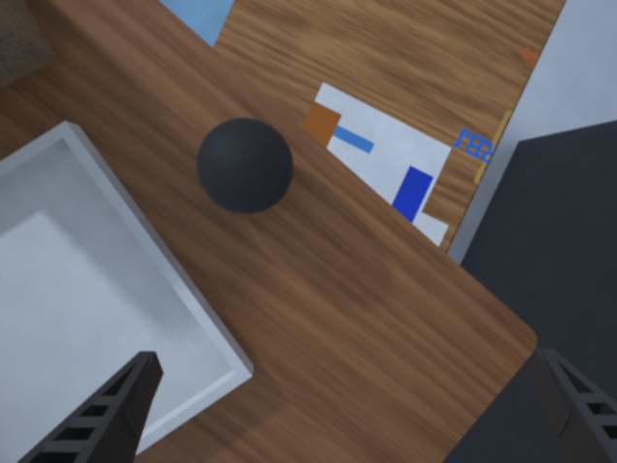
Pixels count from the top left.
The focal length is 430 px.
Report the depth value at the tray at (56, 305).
9.1 inches
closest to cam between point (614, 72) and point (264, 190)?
point (264, 190)
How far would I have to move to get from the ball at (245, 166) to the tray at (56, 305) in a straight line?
5.2 inches
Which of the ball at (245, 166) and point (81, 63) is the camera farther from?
point (81, 63)
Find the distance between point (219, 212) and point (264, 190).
2.0 inches
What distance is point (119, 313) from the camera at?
9.2 inches
